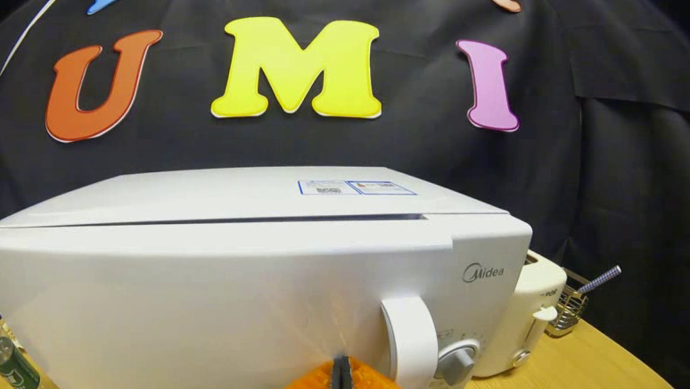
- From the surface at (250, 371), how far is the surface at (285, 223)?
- 9.1 cm
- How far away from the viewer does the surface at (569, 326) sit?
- 30.0 cm
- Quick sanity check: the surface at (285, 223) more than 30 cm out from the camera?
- no
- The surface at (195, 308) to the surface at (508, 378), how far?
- 36.3 cm
